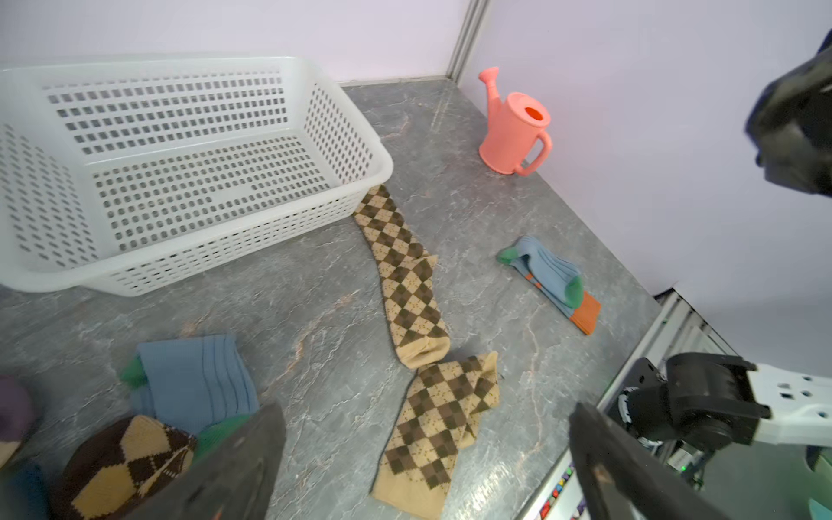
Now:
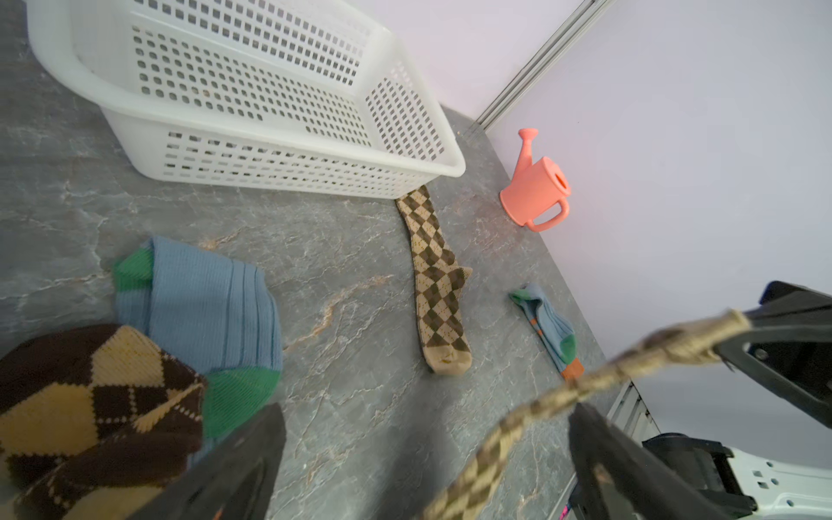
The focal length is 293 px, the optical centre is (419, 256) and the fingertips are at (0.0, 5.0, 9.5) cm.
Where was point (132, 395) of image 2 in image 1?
[152, 461]
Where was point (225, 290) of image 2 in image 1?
[199, 366]
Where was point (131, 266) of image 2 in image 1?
[130, 372]
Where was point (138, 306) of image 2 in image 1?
[145, 397]
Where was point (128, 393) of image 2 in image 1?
[149, 461]
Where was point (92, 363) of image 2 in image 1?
[122, 448]
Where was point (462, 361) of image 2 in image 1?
[440, 348]
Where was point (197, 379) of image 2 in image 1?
[190, 440]
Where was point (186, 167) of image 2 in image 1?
[157, 278]
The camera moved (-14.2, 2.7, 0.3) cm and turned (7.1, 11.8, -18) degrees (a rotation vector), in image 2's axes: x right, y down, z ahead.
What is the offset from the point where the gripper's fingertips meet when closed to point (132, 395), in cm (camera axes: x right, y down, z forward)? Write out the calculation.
Match in image 1: (152, 461)
Lens distortion: small
Corrected for the turn = (152, 461) rotated by (-7.1, -11.8, 18) degrees = (-114, 448)
Disparity in x = -114 - 132 = -246 px
Pixels from centre = -114 - 419 = -533 px
Depth = (focal length * move right - pixels from centre * move ahead) / disparity = (293 * (-14.2) - (-533) * 0.3) / (-246) = (-4160.6 - (-159.9)) / (-246) = -4000.7 / (-246) = 16.3 cm
Right of the camera: about -16.1 cm
Down from the camera: about 7.3 cm
From the fingertips = (right, down, depth) - fingertips = (-16.1, 7.3, 16.3) - (0.0, 5.0, 9.5) = (-16.1, 2.3, 6.8) cm
Between the fingers? no
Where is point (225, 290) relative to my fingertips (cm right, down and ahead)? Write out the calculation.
Match in image 1: (199, 366)
Lens distortion: small
Corrected for the turn = (199, 366) rotated by (-7.1, -11.8, 18) degrees = (32, 333)
Disparity in x = 32 - 225 = -193 px
Pixels from centre = 32 - 419 = -387 px
Depth = (focal length * move right - pixels from centre * move ahead) / disparity = (293 * (-14.2) - (-387) * 0.3) / (-193) = (-4160.6 - (-116.1)) / (-193) = -4044.5 / (-193) = 21.0 cm
Right of the camera = (x - centre x) * depth / focal length = (225 - 419) * 21.0 / 293 = -13.9 cm
Down from the camera = (y - centre y) * depth / focal length = (290 - 256) * 21.0 / 293 = 2.4 cm
From the fingertips = (right, down, depth) - fingertips = (-13.9, 2.4, 21.0) - (0.0, 5.0, 9.5) = (-13.9, -2.6, 11.5) cm
Between the fingers? no
